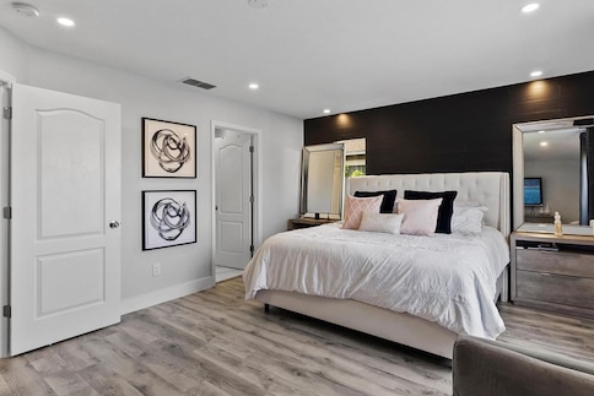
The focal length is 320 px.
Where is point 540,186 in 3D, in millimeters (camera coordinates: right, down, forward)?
(2774, -129, 3637)

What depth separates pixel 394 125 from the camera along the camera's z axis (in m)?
4.69

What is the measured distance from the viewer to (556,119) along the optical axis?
3.51 metres

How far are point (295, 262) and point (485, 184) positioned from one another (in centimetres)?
255

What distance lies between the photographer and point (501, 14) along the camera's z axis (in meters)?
2.19

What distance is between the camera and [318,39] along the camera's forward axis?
103 inches

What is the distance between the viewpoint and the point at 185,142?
388cm

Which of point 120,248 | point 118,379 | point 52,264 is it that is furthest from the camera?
point 120,248

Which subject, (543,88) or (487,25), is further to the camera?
(543,88)

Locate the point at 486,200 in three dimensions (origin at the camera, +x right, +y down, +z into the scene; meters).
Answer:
(2.25, 0.02, 3.81)

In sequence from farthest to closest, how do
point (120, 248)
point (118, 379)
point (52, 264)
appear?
point (120, 248) → point (52, 264) → point (118, 379)

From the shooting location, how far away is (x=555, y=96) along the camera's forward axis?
352cm

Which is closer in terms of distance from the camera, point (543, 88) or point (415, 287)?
point (415, 287)

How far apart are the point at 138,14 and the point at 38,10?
66cm

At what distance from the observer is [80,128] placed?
9.40ft

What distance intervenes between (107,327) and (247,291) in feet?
4.24

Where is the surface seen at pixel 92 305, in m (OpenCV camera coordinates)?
(-1.83, 0.96, 2.97)

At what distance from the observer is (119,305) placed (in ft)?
10.4

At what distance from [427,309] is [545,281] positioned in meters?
1.95

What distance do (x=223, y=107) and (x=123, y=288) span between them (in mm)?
2497

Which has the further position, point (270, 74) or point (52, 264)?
point (270, 74)

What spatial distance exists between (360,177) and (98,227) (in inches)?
134

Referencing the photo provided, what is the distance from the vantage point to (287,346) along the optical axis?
2.64 metres
